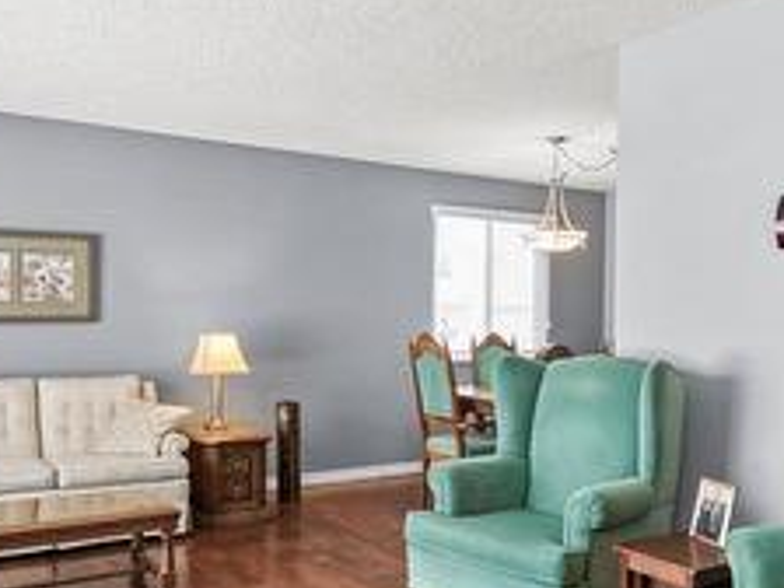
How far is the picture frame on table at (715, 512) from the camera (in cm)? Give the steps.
Edges: (720, 479), (705, 541)
Physical size ~ 21.5 cm
Size in pixels = sqrt((720 - 705)**2 + (541 - 479)**2) = 64 px
Focal length ~ 820 px
Depth = focal length * physical size / size in pixels = 820 * 21.5 / 64 = 275.5 cm
